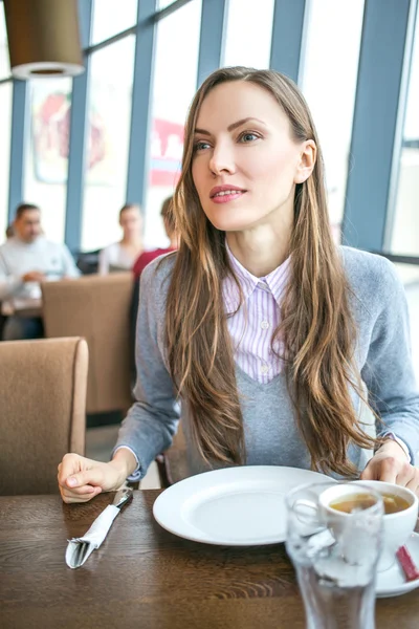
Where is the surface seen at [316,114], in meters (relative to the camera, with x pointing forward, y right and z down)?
(4.38, 0.66, -1.22)

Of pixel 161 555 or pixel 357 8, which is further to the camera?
pixel 357 8

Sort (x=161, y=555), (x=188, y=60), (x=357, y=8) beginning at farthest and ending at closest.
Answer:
(x=188, y=60) > (x=357, y=8) > (x=161, y=555)

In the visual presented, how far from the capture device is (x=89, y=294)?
3.30 metres

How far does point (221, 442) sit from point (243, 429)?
0.05 meters

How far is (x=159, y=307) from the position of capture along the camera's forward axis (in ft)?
4.54

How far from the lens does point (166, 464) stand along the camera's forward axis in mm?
1854

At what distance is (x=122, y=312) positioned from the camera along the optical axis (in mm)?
3414

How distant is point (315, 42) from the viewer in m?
4.45

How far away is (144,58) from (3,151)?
3634 mm

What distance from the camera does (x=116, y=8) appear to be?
289 inches

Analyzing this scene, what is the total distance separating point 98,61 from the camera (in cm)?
800

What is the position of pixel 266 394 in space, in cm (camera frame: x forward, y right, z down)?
(126, 10, 14)

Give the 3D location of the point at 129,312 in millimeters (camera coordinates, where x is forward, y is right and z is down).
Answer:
(3422, -385, -8)

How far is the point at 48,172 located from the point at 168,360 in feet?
26.6

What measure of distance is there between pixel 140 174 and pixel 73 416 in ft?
20.1

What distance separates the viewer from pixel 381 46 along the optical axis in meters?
3.73

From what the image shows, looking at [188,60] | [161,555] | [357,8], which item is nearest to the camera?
[161,555]

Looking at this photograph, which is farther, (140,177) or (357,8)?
(140,177)

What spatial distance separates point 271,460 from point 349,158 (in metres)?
3.09

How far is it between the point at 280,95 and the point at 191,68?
5349mm

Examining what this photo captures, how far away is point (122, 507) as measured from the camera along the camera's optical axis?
1.03m

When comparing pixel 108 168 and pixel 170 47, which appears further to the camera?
pixel 108 168
